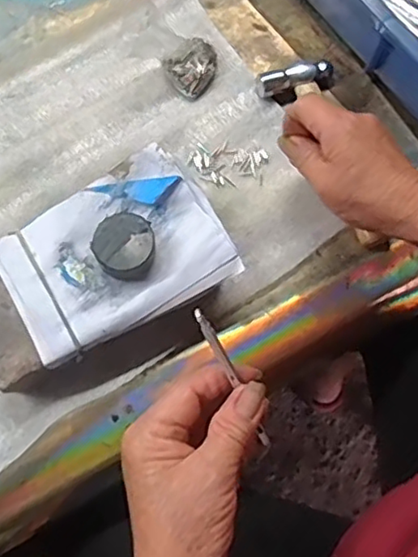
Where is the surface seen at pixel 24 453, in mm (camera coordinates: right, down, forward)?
(-114, 105, 395)

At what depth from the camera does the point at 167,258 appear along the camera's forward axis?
0.400m

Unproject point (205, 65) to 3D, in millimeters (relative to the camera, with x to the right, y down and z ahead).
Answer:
(-3, -169, 466)

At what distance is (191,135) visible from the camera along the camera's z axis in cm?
46.4

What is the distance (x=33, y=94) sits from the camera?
1.493ft

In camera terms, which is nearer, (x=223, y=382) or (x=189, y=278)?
(x=223, y=382)

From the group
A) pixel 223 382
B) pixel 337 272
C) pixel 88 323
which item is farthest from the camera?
pixel 337 272

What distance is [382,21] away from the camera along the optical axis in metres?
0.410

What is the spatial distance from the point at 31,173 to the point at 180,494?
0.249 metres

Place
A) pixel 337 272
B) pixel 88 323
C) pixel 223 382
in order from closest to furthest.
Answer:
pixel 223 382 → pixel 88 323 → pixel 337 272

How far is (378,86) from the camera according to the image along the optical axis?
1.569 ft

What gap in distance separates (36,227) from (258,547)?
0.294 metres

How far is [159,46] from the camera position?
1.460 feet

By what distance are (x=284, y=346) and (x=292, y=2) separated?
0.943 ft

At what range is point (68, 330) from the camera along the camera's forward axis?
38.2 centimetres

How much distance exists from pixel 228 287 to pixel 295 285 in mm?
48

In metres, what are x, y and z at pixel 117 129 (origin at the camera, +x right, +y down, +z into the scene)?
(-0.071, -0.114, 0.457)

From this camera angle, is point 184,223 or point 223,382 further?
point 184,223

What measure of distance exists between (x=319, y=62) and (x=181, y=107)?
116 millimetres

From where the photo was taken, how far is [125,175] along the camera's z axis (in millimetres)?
406

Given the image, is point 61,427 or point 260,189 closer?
point 61,427

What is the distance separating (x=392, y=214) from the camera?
0.367 m

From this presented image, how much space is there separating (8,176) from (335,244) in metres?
0.243
